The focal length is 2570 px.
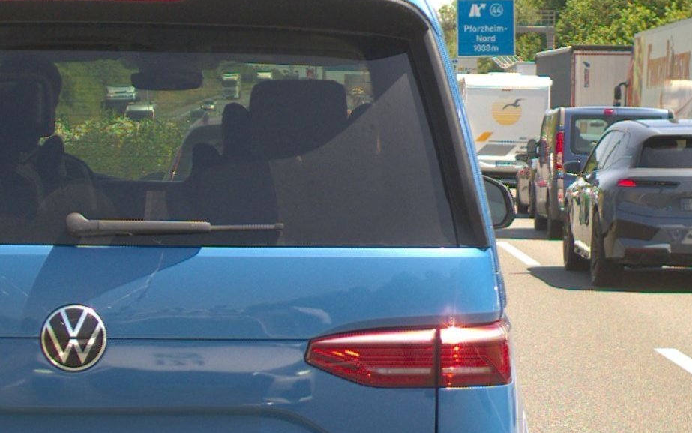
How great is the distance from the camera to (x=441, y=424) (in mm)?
5059

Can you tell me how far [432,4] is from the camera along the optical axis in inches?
217

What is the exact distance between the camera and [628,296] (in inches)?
959

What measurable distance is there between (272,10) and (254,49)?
0.10m

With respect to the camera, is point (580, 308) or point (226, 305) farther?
point (580, 308)

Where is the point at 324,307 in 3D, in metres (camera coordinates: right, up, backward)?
(-0.04, -0.18, -5.01)

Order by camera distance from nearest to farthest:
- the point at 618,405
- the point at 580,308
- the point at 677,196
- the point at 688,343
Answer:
the point at 618,405
the point at 688,343
the point at 580,308
the point at 677,196

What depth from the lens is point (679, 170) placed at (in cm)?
2489

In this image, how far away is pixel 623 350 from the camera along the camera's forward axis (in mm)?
18217

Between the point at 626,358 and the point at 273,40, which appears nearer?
the point at 273,40

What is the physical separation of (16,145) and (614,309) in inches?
675

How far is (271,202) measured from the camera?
5.06 m

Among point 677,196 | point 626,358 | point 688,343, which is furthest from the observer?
point 677,196

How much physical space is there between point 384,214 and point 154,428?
0.62m

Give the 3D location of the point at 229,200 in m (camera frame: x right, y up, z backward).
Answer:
(-0.23, 0.03, -4.99)

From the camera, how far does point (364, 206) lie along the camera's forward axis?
16.9ft

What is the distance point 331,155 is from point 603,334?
1461cm

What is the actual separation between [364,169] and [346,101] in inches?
5.5

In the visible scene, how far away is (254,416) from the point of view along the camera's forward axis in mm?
4990

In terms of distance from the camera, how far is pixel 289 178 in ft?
16.7

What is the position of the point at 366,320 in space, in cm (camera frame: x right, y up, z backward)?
(4, -20, -503)

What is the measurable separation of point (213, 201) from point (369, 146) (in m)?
0.34

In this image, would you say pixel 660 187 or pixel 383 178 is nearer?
pixel 383 178
